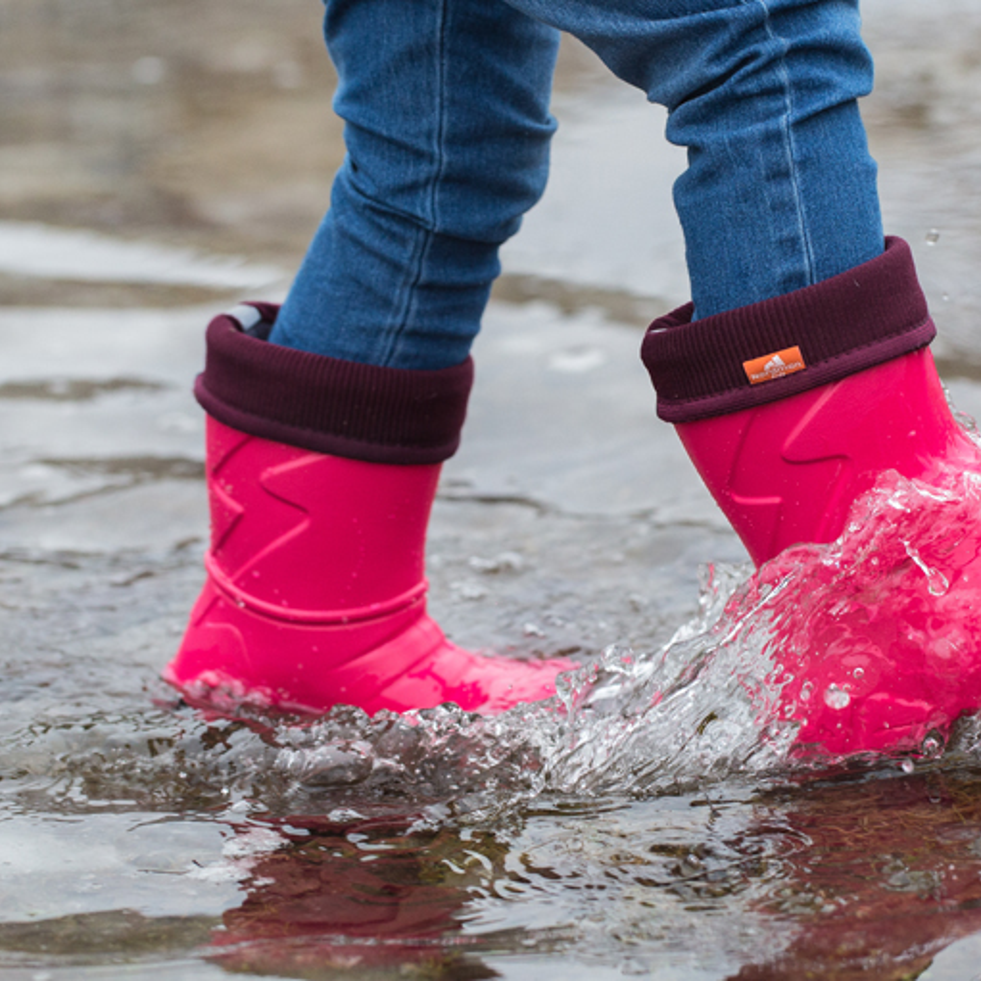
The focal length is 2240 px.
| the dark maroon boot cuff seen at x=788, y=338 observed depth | 78.6 centimeters |
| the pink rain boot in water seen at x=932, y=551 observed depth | 82.9 centimeters |
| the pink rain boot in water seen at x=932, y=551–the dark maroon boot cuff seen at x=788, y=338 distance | 10.3 centimeters |
